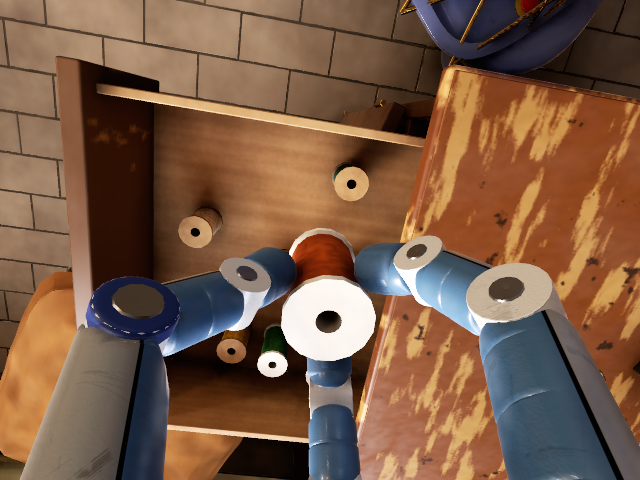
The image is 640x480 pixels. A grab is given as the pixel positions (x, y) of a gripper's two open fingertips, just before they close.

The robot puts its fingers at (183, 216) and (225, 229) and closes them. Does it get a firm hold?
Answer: Yes

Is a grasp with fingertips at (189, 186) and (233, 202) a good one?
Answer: No

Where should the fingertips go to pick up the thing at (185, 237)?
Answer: [[203, 256], [208, 188]]

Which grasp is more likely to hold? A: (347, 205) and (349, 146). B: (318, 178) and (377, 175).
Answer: B

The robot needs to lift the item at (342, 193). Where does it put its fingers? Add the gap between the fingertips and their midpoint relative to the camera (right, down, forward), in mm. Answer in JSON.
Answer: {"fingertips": [[317, 183], [378, 171]], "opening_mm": 62, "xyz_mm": [28, -63, 344]}

